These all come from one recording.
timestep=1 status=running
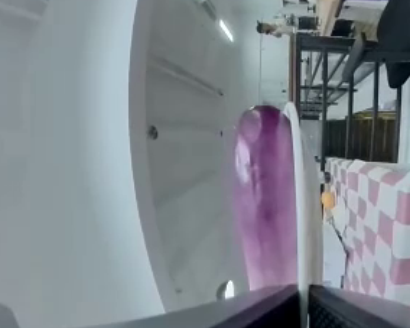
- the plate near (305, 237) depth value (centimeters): 9.5
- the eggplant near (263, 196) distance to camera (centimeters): 13.0
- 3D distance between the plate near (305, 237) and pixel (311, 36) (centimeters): 150.3
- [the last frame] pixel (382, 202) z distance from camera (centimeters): 36.3
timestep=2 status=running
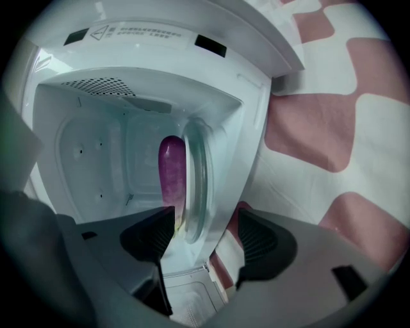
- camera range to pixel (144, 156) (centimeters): 27.7
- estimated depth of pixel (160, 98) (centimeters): 9.2
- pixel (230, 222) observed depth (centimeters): 12.7
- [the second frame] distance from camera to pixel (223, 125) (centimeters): 8.8
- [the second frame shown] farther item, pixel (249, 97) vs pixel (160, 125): pixel (160, 125)
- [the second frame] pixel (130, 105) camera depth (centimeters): 13.5
